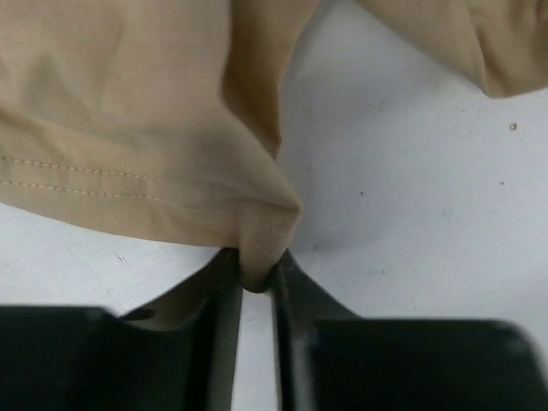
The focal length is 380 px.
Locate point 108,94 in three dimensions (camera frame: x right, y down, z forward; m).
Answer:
(-0.044, -0.029, 0.098)

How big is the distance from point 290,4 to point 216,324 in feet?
0.290

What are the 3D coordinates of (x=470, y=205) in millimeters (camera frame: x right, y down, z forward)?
(81, 0, 155)

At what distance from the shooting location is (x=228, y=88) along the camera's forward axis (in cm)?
11.5

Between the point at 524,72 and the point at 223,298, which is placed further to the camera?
the point at 524,72

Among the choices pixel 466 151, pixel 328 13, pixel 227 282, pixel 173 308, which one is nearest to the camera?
pixel 173 308

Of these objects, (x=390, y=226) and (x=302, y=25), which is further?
(x=390, y=226)

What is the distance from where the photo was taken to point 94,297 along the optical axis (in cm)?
15.9

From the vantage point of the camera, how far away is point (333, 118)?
0.443ft

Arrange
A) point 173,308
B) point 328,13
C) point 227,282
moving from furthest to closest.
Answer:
1. point 328,13
2. point 227,282
3. point 173,308

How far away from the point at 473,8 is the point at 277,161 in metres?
0.079

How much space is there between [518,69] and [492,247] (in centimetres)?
8.0

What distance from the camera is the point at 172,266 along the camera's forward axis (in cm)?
15.5

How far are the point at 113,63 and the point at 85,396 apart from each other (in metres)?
0.086

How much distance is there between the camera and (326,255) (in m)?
0.159

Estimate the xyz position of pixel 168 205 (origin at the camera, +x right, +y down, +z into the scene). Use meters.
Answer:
(-0.037, 0.000, 0.132)

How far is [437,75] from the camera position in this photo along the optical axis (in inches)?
5.18

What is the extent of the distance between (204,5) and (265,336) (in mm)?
138

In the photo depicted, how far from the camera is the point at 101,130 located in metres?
0.112

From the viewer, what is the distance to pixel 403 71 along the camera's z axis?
0.130m

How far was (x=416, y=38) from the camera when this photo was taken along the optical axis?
0.394 feet

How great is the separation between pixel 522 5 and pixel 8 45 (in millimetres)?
150

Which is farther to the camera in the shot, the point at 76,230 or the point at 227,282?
the point at 76,230
